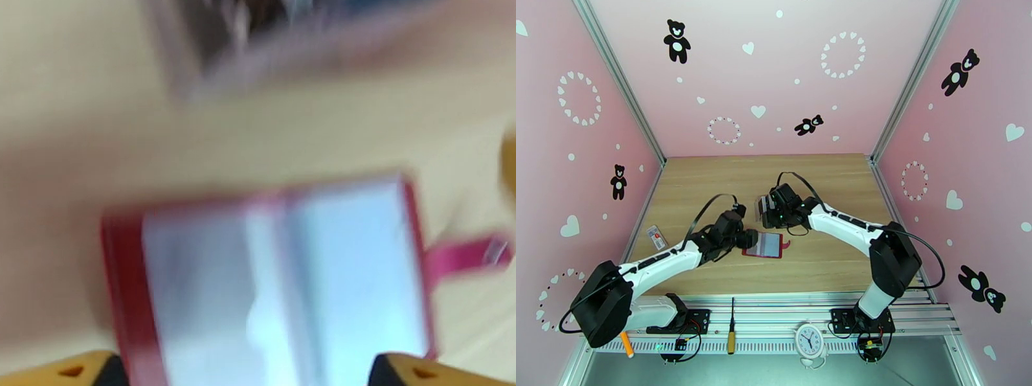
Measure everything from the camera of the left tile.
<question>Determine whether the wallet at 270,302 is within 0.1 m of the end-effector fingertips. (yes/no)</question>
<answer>Yes</answer>
